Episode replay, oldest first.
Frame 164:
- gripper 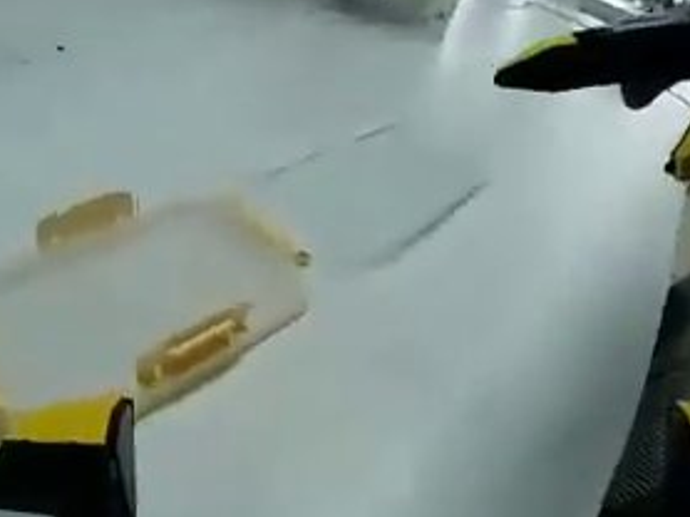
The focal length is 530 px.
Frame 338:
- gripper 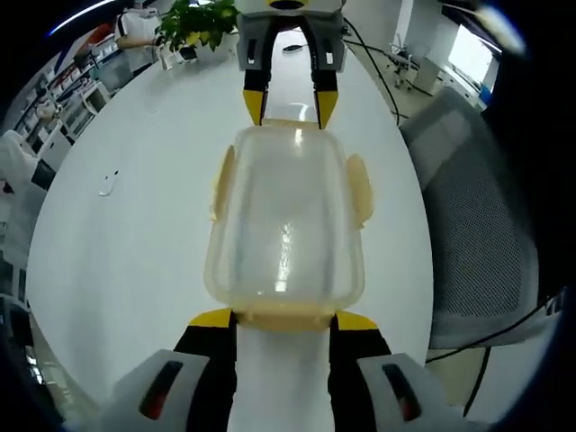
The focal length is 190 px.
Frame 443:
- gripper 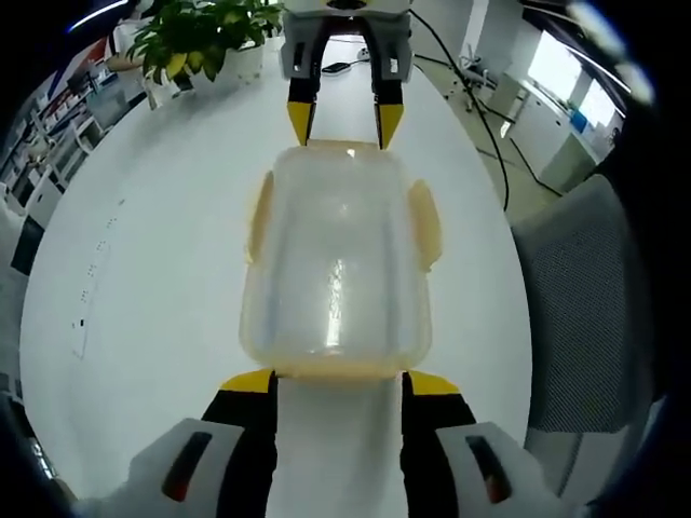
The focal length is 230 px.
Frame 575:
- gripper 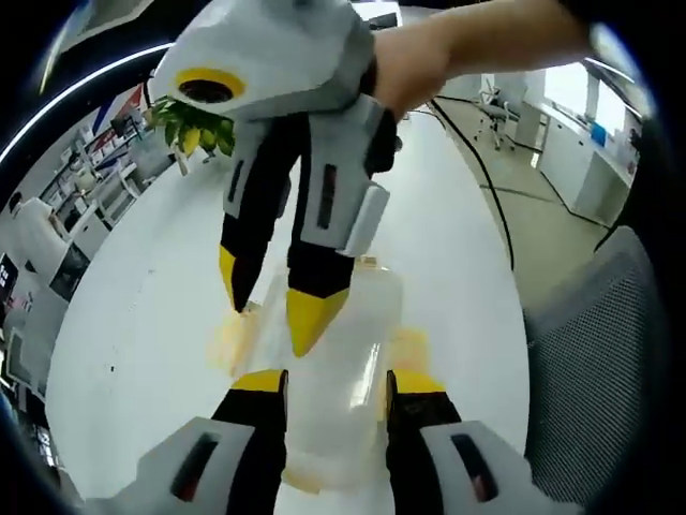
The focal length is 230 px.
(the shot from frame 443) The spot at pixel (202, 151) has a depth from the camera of 28.0 cm.
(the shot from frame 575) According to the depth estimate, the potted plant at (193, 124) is 35.0 cm from the camera.
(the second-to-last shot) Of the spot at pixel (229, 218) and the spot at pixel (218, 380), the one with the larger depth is the spot at pixel (229, 218).
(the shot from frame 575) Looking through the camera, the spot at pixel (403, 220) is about 31.4 cm away.
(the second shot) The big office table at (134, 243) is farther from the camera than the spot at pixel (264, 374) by 5.5 cm.
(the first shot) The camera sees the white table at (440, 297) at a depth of 31.3 cm.
